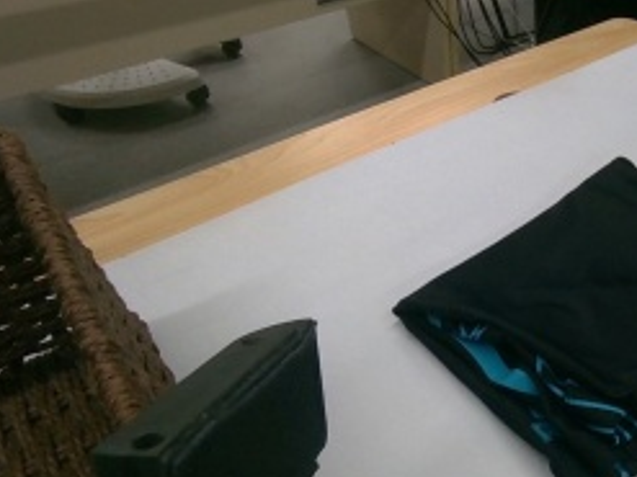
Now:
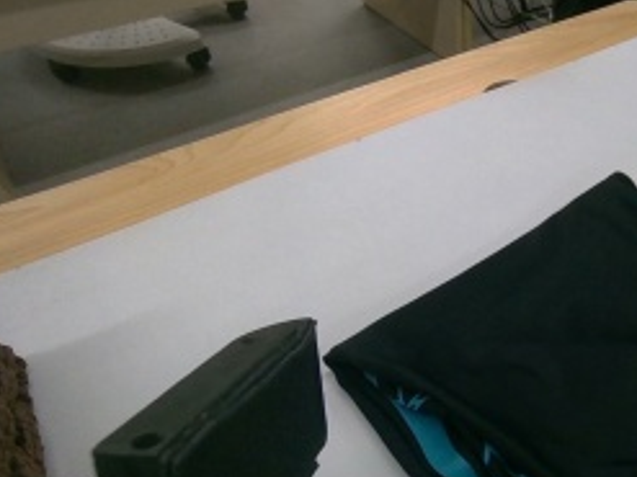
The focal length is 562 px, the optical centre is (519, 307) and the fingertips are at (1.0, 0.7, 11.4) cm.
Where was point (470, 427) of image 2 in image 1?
[524, 344]
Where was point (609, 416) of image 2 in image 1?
[632, 335]
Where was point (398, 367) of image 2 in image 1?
[461, 306]
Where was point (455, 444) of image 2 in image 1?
[508, 364]
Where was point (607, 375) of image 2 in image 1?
[627, 307]
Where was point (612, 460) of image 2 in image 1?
out of view
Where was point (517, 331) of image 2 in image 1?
[550, 279]
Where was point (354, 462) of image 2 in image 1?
[425, 387]
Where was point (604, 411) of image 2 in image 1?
[628, 331]
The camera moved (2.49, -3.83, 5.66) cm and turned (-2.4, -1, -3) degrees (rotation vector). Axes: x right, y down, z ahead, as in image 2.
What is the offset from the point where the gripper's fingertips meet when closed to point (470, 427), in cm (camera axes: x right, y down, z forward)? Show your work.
Match in image 1: (524, 344)
Lens distortion: small
Corrected for the turn = (524, 344) rotated by (2.4, 1, 3) degrees = (532, 321)
Shift in y = 321 - 427 = -106 px
Pixels from centre = 321 - 307 = 14 px
Depth = (focal length × move down - pixels from centre × move ahead) / shift = (562 × (-3.83) - 14 × 5.66) / (-106) = (-2152.46 - 79.24) / (-106) = -2231.7 / (-106) = 21.1 cm
Right of the camera = (x - centre x) × depth / focal length = (470 - 519) × 21.1 / 562 = -1.8 cm
Down from the camera = (y - centre y) × depth / focal length = (427 - 307) × 21.1 / 562 = 4.5 cm
From the fingertips = (right, down, depth) - fingertips = (-1.8, 4.5, 21.1) - (1.0, 0.7, 11.4) = (-2.8, 3.8, 9.7) cm
Would the fingertips close on that exact spot? no
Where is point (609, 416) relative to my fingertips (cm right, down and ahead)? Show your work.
Match in image 1: (632, 335)
Lens distortion: small
Corrected for the turn = (632, 335) rotated by (2.4, 1, 3) degrees = (641, 318)
Shift in y = 318 - 416 = -98 px
Pixels from centre = 318 - 307 = 11 px
Depth = (focal length × move down - pixels from centre × move ahead) / shift = (562 × (-3.83) - 11 × 5.66) / (-98) = (-2152.46 - 62.26) / (-98) = -2214.72 / (-98) = 22.6 cm
Right of the camera = (x - centre x) × depth / focal length = (609 - 519) × 22.6 / 562 = 3.6 cm
Down from the camera = (y - centre y) × depth / focal length = (416 - 307) × 22.6 / 562 = 4.4 cm
From the fingertips = (right, down, depth) - fingertips = (3.6, 4.4, 22.6) - (1.0, 0.7, 11.4) = (2.6, 3.7, 11.2) cm
Would the fingertips close on that exact spot? no
